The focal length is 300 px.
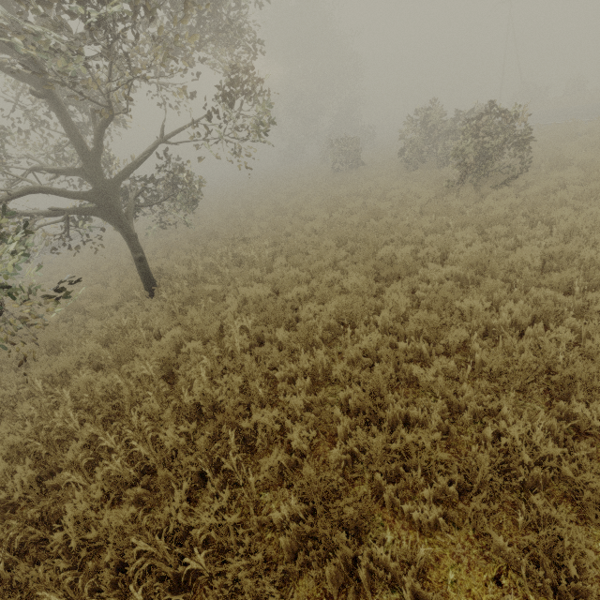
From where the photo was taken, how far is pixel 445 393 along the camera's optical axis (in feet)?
14.1

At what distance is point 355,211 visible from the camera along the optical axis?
44.1 ft

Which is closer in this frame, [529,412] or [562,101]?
[529,412]

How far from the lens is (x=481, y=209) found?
1050 centimetres

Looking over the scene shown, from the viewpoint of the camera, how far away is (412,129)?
17969 millimetres

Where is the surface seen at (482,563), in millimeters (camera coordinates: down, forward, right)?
(2414, 2744, 1668)

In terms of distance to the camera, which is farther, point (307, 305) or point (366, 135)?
point (366, 135)

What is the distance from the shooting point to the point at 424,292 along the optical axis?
21.9ft

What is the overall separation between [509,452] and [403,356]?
2003 mm

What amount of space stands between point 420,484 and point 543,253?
21.2 ft

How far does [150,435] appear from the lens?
4328 mm

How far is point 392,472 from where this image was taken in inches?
142

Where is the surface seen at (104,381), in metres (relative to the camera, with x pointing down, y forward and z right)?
(1.62, 6.00, -3.91)

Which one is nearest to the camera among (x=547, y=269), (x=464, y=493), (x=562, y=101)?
(x=464, y=493)

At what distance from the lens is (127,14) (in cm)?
530

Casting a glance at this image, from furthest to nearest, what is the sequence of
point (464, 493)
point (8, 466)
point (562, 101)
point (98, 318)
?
point (562, 101) > point (98, 318) > point (8, 466) > point (464, 493)

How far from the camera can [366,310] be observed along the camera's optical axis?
21.1 feet

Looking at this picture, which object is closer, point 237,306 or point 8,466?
point 8,466

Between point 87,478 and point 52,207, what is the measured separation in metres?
7.88

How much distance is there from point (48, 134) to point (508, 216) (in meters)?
15.4

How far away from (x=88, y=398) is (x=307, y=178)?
2631 centimetres

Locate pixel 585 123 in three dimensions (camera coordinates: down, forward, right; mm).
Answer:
(-11358, 19281, 18347)
